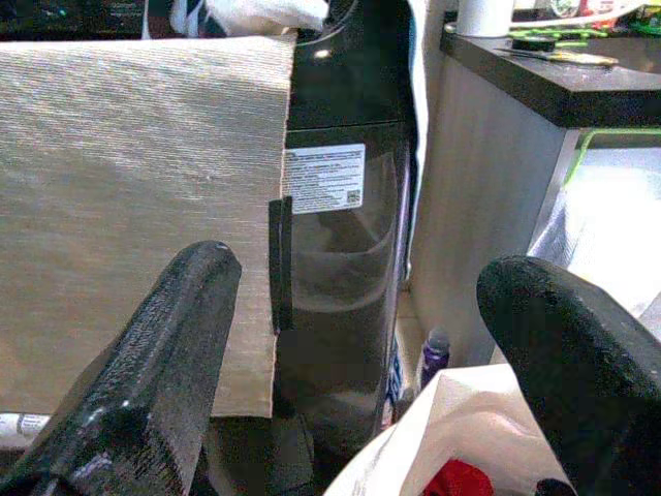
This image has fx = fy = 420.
- range to the point at (434,481): 43.3 centimetres.
- nearest pick (the point at (212,285), the point at (65,295)): The point at (212,285).
- the point at (252,220) depth (from camera): 30.8 centimetres.
- the point at (385,51) camera depth: 27.6 centimetres.
